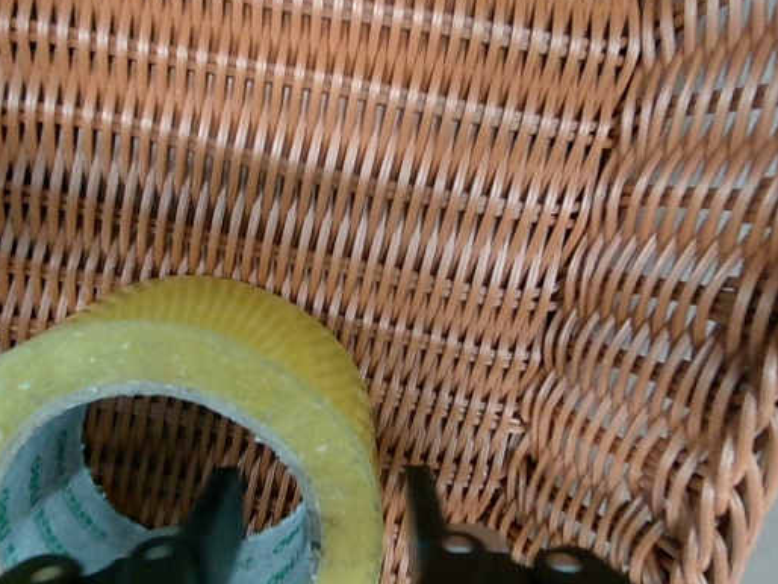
For the tape versus the basket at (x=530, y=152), the item nearer the tool tip is the tape.
